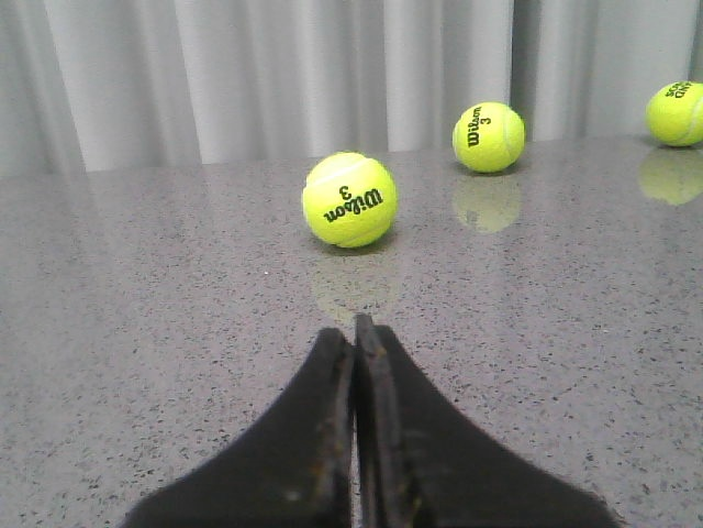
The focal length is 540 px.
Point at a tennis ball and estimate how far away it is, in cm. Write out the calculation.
Pixel: (349, 195)
Edge pixels: (305, 186), (394, 214)
Size in the image = sqrt((394 - 305)^2 + (214 - 186)^2) = 93 px
Actual size: about 6.4 cm
Distance from the camera = focal length * actual size / size in the image = 540 * 6.4 / 93 = 37.2 cm
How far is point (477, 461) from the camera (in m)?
0.069
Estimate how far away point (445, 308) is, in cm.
30.1
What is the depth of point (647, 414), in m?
0.216
